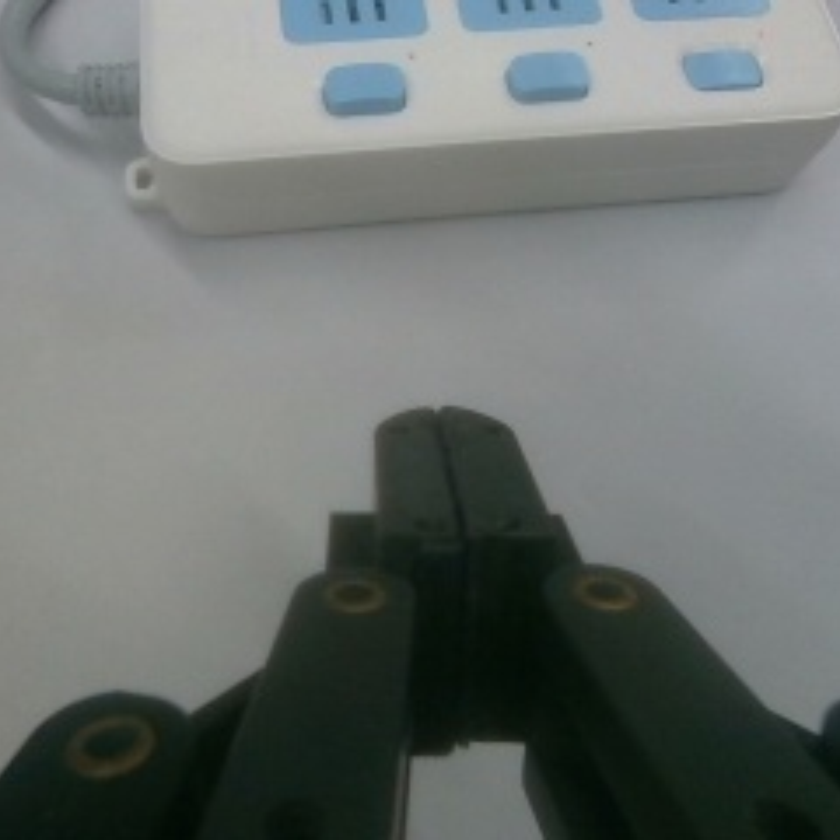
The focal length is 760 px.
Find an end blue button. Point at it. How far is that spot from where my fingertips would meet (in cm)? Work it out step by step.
Where the fingertips would meet: pixel (430, 464), depth ~ 11.2 cm
End blue button: pixel (362, 85), depth ~ 16.7 cm
Ahead = object depth - fingertip depth = 16.7 - 11.2 = 5.5 cm
Right of the fingertips ~ -1.0 cm
Down from the fingertips ~ -8.0 cm
Total distance = sqrt(ahead**2 + right**2 + down**2) = sqrt(5.5**2 + (-1.0)**2 + (-8.0)**2) = 9.8 cm
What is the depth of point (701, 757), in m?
0.05
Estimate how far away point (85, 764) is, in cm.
5.6
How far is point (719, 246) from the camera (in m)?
0.19
